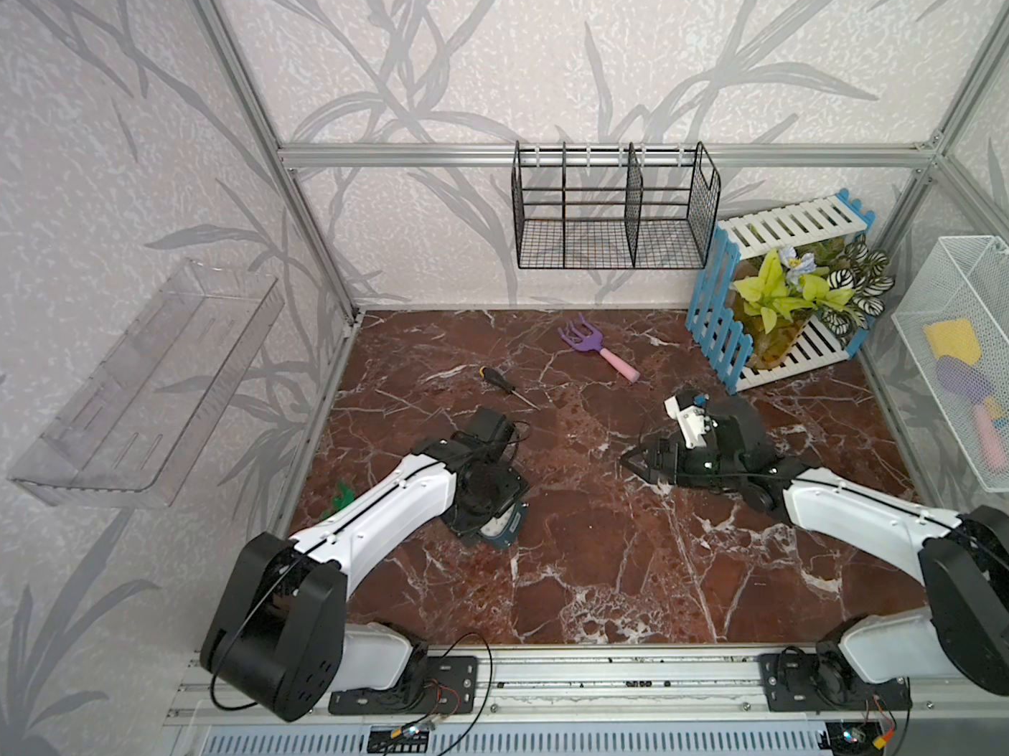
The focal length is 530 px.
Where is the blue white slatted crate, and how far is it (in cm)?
(716, 316), 105.3 cm
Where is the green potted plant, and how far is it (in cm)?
(836, 285), 89.9 cm
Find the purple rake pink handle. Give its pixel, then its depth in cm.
(588, 338), 118.1 cm
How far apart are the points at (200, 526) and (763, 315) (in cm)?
94.1
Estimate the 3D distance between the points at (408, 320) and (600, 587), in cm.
72.8
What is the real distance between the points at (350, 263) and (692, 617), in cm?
97.7
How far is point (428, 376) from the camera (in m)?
1.115
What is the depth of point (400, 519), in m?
0.522
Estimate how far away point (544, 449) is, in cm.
99.4
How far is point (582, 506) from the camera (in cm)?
92.9
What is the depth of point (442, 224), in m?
1.099
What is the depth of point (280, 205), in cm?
100.3
